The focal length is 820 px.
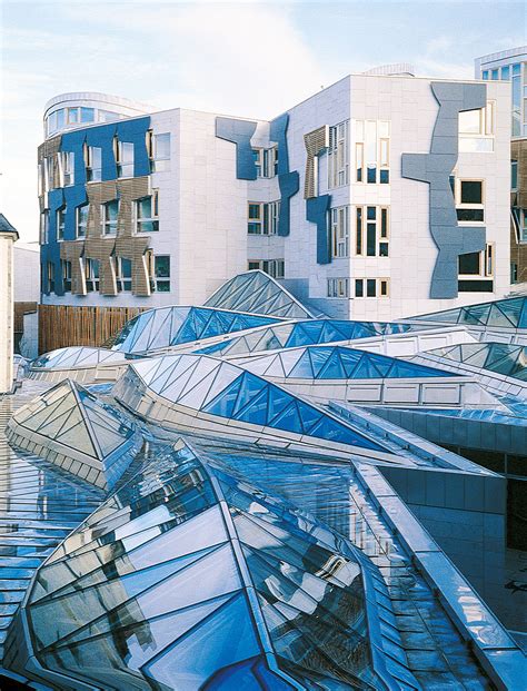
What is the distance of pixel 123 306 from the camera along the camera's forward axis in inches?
1695

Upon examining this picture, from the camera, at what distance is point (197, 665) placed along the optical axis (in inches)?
201

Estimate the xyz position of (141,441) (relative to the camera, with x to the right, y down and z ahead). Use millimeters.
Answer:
(-2169, 1704, 14617)

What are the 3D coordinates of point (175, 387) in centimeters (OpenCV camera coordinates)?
(-194, 93, 1805)

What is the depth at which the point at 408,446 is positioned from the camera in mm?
13688

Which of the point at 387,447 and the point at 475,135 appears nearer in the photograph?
the point at 387,447

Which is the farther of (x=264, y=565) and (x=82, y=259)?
(x=82, y=259)

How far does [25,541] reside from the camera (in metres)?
8.68

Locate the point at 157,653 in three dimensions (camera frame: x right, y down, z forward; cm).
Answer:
(-69, 199, 530)

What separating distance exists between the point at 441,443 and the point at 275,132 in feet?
94.1

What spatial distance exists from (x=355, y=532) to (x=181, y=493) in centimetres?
197

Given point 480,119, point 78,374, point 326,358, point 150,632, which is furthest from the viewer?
point 480,119

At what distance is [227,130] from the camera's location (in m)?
41.3

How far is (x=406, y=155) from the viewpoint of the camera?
33.7 m

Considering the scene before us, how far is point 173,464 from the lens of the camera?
1039cm

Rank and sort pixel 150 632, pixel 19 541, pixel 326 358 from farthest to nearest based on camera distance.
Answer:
1. pixel 326 358
2. pixel 19 541
3. pixel 150 632

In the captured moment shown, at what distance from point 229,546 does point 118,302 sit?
38.0 m

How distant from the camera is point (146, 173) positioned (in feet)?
136

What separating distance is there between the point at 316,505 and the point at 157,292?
32.2 m

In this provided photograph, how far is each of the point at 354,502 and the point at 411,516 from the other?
3.62 ft

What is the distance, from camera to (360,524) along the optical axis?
9250 mm

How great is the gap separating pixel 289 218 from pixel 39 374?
632 inches

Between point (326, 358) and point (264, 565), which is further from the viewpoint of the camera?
point (326, 358)
